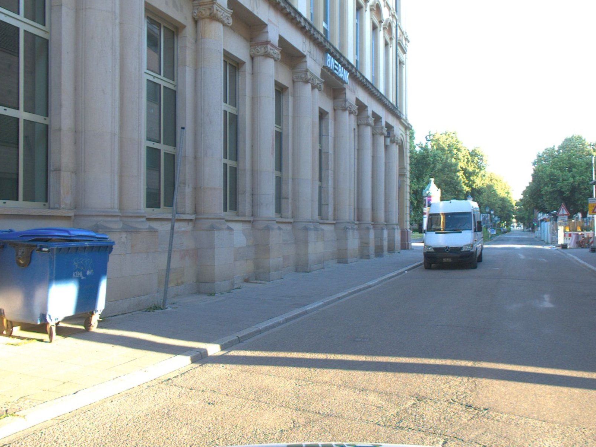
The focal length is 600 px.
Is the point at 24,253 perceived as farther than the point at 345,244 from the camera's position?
No

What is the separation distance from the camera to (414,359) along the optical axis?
23.3 feet

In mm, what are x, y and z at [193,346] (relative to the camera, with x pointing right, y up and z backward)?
(-1368, -1538, -7877)

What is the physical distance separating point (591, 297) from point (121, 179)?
1029 centimetres

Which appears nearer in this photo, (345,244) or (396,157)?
(345,244)

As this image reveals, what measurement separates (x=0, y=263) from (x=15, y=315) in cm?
66

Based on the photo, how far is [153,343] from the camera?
312 inches

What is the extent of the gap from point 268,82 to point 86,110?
708cm

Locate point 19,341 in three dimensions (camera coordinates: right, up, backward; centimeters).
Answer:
(-353, -143, -767)

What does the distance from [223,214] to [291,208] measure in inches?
212

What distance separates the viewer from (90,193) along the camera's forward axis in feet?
30.9

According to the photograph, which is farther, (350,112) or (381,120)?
(381,120)

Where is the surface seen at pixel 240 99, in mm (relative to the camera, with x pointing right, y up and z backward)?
(-1506, 3064, -15587)

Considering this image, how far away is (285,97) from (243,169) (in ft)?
12.4

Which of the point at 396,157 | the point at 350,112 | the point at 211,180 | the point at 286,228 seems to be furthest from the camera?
the point at 396,157

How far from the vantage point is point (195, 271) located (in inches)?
498

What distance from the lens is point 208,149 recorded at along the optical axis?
42.2 ft

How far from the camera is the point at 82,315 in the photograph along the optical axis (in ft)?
26.9

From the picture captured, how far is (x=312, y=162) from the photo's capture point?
18821 millimetres

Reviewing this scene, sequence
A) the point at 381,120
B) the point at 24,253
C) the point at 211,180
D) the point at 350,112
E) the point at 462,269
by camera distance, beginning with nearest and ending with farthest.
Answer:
the point at 24,253 → the point at 211,180 → the point at 462,269 → the point at 350,112 → the point at 381,120

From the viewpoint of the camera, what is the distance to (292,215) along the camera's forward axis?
18.6 m

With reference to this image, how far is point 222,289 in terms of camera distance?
12.8 m

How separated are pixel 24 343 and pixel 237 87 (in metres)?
9.52
